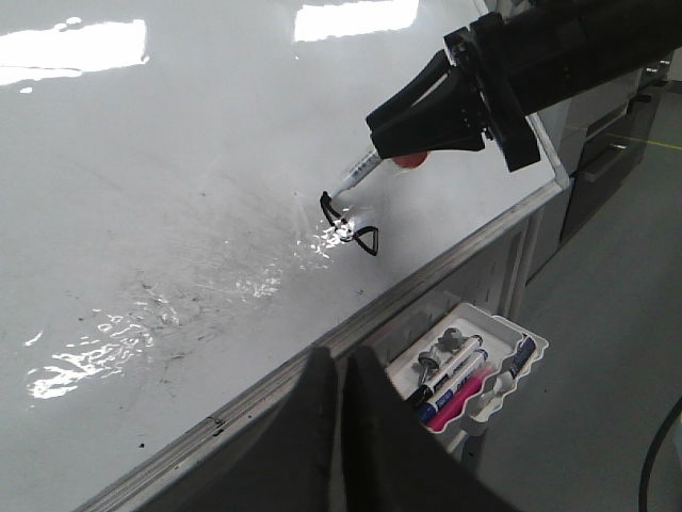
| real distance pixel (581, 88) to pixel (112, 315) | 30.6 cm |
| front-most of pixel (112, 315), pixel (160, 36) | pixel (112, 315) |
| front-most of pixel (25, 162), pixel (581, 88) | pixel (25, 162) |
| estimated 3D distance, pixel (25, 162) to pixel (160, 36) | 12.7 cm |
